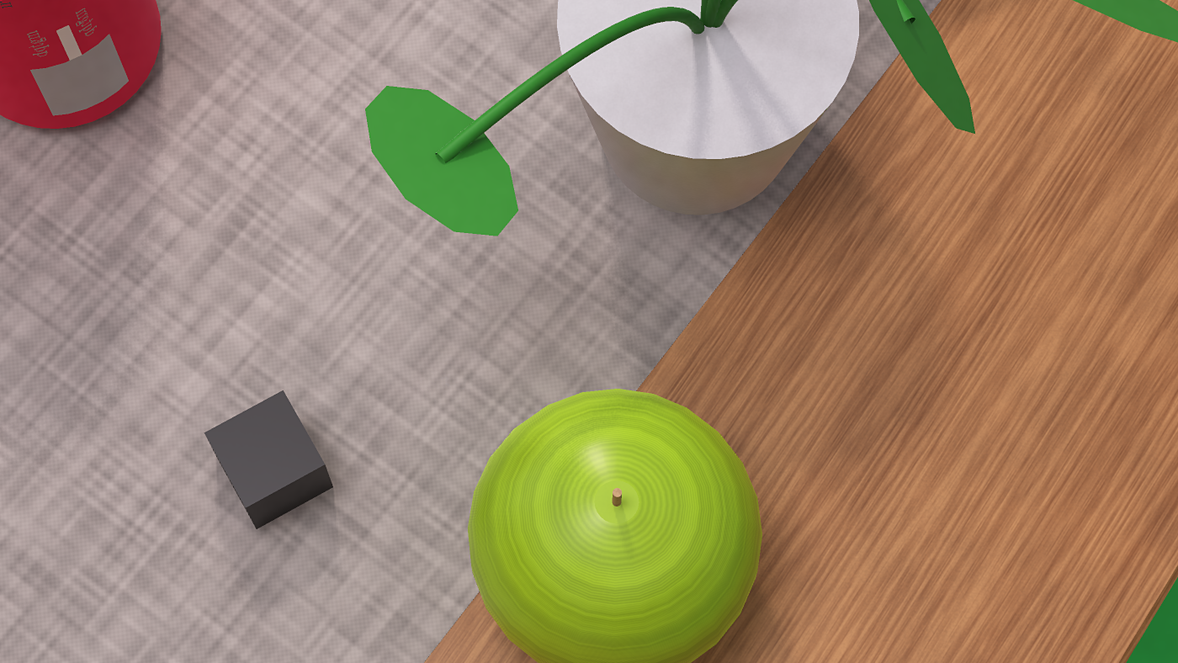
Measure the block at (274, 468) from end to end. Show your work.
Actual size ≈ 3.4 cm
Endpoints: (243, 411), (296, 507)
Size in pixels = √((296 - 243)² + (507 - 411)²) = 110 px
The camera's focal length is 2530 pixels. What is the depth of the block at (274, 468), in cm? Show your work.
Distance = focal length · actual size / size in pixels = 2530 · 3.4 / 110 = 78.2 cm
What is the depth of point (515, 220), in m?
0.792
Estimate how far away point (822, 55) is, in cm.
72.5
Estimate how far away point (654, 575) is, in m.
0.683
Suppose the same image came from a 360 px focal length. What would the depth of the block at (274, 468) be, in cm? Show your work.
Distance = focal length · actual size / size in pixels = 360 · 3.4 / 110 = 11.1 cm
